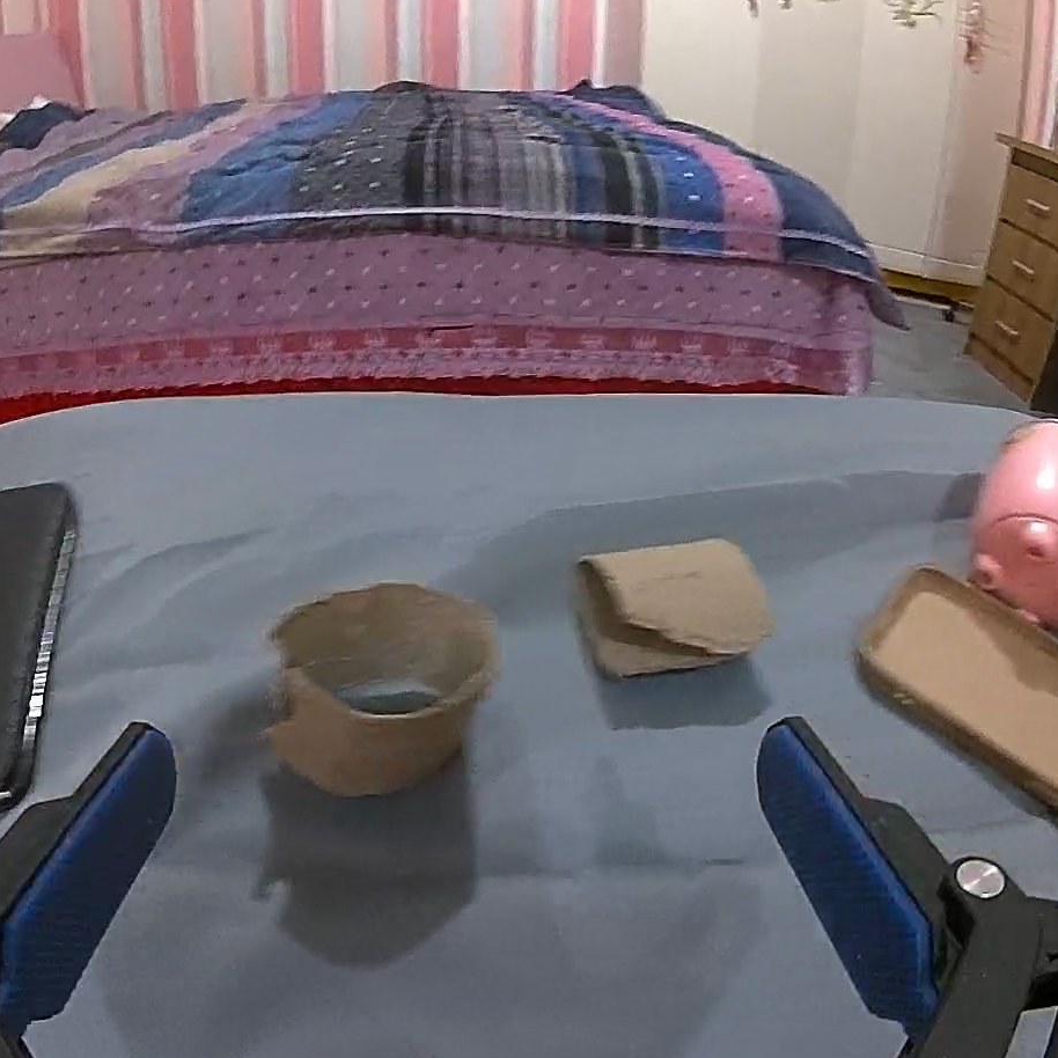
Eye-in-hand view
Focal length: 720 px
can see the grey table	true
